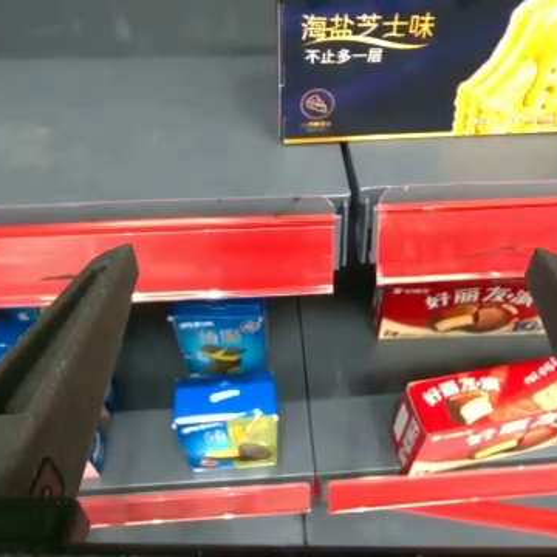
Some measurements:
width of the dark blue cracker box at x=225, y=423?
9.5 cm.
What's the distance to the dark blue cracker box at x=225, y=423 from the camera position?
46.7 cm.
